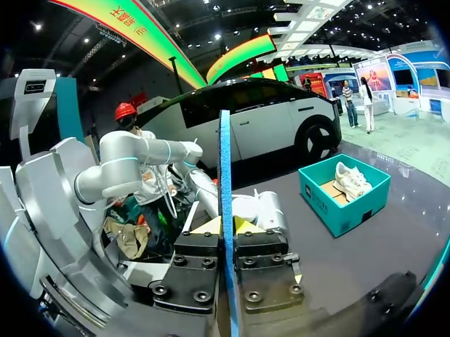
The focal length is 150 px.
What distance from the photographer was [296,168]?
2.690m

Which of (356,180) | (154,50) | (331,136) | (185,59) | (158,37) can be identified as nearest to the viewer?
(356,180)

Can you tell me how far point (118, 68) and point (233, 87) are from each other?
19.367 feet

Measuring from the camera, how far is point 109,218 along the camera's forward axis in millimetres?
1530

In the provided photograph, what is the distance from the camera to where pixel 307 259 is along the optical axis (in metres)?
0.384

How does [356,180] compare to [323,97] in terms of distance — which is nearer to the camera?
[356,180]

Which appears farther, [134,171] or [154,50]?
[154,50]

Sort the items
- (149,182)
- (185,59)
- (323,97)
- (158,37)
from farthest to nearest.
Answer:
1. (185,59)
2. (158,37)
3. (323,97)
4. (149,182)

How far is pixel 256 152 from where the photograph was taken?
2.691 meters

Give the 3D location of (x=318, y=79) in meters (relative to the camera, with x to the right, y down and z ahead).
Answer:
(4.343, -4.112, 5.337)

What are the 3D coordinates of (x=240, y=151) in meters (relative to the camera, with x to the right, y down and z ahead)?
(0.268, -0.301, 2.695)

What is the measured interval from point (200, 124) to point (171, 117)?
57.1cm

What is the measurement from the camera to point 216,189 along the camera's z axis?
64.7 centimetres

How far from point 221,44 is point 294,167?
5.991 metres

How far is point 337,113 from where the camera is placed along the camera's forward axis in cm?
244.5

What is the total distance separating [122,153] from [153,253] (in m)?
1.614

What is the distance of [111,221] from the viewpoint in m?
1.511

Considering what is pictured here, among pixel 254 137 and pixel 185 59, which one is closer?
pixel 254 137

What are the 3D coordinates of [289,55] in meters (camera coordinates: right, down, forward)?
(3.042, -5.268, 5.369)

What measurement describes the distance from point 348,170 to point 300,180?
24.7 cm

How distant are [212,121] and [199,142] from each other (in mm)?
439

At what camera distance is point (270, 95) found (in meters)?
2.427

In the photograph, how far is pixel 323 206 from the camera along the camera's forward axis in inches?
18.84
